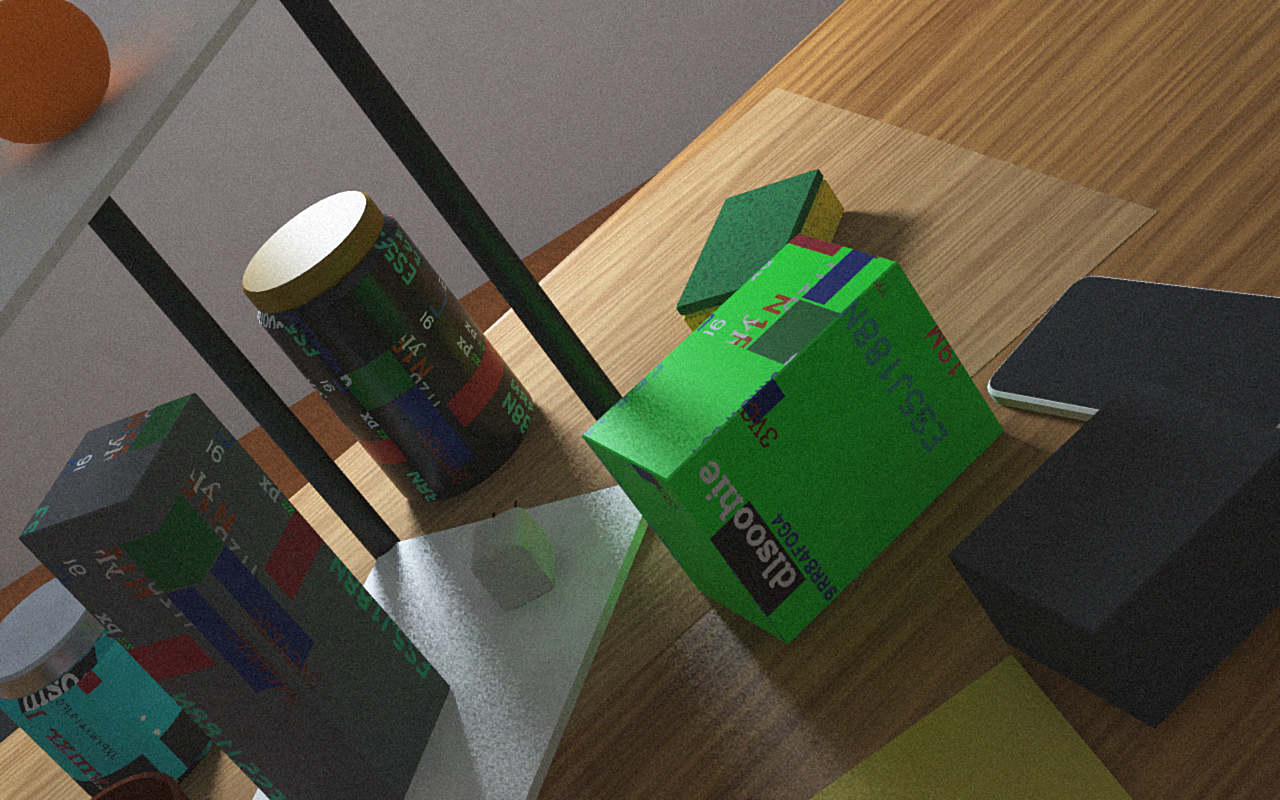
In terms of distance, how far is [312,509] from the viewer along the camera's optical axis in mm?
1233

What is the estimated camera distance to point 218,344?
1.066 meters

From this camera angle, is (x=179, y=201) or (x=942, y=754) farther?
(x=179, y=201)

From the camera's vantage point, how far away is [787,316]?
89.4 cm

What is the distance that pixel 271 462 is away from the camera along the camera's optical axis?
3538 millimetres

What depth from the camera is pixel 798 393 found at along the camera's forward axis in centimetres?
87.1

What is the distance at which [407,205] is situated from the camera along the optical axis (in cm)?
352.2

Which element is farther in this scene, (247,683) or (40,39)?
(247,683)

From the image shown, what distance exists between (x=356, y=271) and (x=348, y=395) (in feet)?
0.224

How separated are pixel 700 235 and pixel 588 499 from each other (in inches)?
8.72

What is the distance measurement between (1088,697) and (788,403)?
172 mm

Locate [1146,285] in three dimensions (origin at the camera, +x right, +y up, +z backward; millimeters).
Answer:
(217, 49, -934)

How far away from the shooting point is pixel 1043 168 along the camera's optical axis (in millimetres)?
1071

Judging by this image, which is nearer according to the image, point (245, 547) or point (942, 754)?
point (942, 754)

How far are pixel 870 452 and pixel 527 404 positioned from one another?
30.8cm

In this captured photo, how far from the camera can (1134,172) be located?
1023mm

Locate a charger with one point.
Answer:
(513, 558)

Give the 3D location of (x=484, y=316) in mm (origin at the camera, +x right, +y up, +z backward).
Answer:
(-250, 134, -3508)
